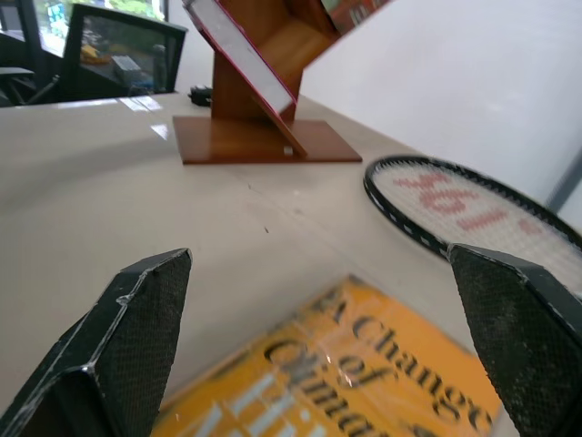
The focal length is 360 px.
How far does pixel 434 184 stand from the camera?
525mm

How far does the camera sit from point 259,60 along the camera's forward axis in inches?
16.03

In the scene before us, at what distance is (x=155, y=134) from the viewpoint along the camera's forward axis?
0.535 meters

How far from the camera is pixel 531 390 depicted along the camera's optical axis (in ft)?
0.225

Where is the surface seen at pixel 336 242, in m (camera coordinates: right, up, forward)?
(0.056, -0.027, 0.391)

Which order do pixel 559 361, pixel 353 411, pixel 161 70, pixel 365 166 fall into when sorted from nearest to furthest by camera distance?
pixel 559 361, pixel 353 411, pixel 365 166, pixel 161 70

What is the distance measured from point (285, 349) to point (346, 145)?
0.436 metres

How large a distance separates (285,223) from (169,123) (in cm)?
29.6

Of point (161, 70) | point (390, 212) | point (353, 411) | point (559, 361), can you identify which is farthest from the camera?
point (161, 70)

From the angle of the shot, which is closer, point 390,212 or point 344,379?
point 344,379

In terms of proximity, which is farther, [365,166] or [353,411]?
[365,166]

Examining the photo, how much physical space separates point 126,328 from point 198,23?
15.81 inches

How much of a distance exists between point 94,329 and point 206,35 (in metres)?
0.407

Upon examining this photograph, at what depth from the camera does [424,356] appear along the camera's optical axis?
0.867 ft

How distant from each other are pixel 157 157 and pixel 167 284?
0.429 meters

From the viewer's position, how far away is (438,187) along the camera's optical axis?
52.1 cm

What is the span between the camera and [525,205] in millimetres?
512

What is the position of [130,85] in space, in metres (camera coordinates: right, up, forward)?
(-0.438, 0.378, 1.009)

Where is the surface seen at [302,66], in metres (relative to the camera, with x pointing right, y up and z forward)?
(0.023, 0.201, 0.473)

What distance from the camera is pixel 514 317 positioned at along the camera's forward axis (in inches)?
2.90

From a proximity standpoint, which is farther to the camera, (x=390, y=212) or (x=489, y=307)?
(x=390, y=212)

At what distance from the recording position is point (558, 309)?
0.207ft

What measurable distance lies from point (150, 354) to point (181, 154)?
1.454 feet
